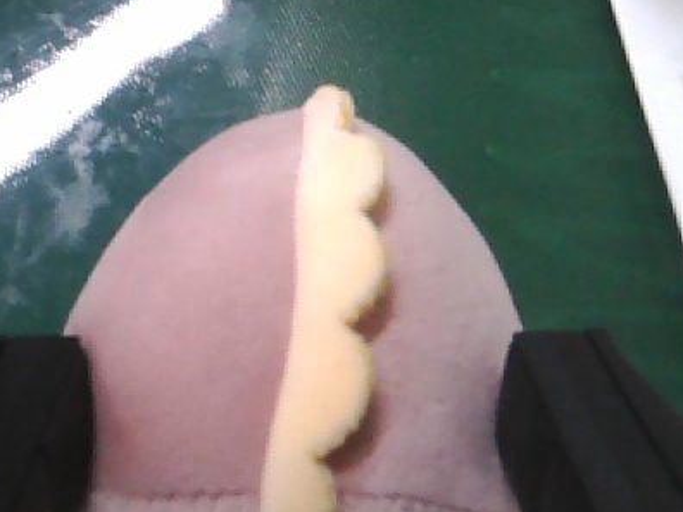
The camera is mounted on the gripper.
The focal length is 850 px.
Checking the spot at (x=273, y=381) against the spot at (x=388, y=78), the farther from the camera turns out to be the spot at (x=388, y=78).
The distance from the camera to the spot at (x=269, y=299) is 11 cm.
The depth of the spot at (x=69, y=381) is 10 cm.
